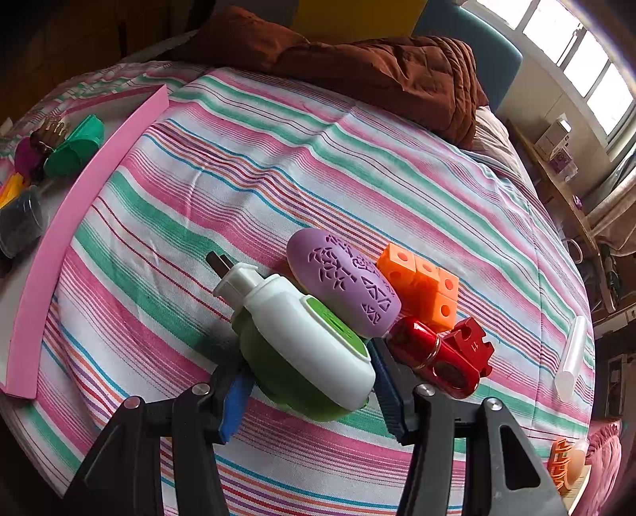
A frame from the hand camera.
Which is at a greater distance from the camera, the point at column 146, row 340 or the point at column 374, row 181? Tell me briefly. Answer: The farther one is the point at column 374, row 181.
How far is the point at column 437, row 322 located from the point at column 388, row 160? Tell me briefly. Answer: Estimated: 16.6 centimeters.
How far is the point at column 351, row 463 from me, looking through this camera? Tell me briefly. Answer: It's about 10.6 centimeters away.
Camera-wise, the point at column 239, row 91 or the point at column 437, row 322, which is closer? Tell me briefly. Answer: The point at column 437, row 322 is the nearer one.
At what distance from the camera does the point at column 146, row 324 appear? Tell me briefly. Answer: It's about 11.1 centimeters away.
